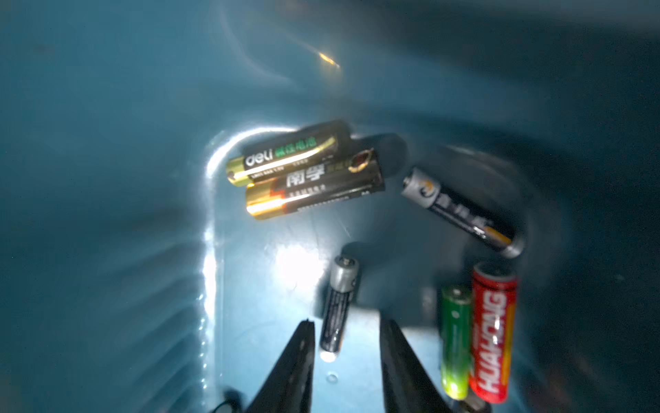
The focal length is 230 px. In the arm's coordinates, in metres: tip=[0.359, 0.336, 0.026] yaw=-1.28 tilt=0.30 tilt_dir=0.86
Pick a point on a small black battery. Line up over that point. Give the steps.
Small black battery: at (339, 304)
Where the gripper would land: (349, 328)
Gap right in the picture ~ -0.004 m
Gap up in the picture ~ 0.013 m
Picture right, in the arm's axes = (cos(yaw), sin(yaw)) = (cos(-1.28), sin(-1.28)) = (0.287, -0.958)
Picture up, in the arm's axes = (-sin(yaw), cos(yaw)) = (0.958, 0.287)
Move = gap right * picture right + gap up * picture up = -0.004 * (0.287, -0.958) + 0.013 * (0.958, 0.287) = (0.011, 0.008) m
Goal = tip + move = (0.359, 0.336) + (0.011, 0.008) = (0.370, 0.344) m
Distance to move = sqrt(0.011**2 + 0.008**2) = 0.014 m
Lined up already (within 0.02 m)? 0.014 < 0.02, so yes
